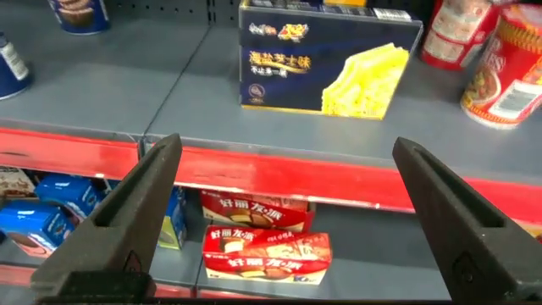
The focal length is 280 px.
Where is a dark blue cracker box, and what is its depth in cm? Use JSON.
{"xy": [324, 56], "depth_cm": 27.8}
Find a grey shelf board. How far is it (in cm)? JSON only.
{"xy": [489, 153], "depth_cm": 29.6}
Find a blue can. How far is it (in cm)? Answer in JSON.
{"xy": [15, 80], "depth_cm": 30.2}
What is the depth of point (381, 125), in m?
0.318
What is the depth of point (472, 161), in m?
0.285
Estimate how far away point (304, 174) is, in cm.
27.8
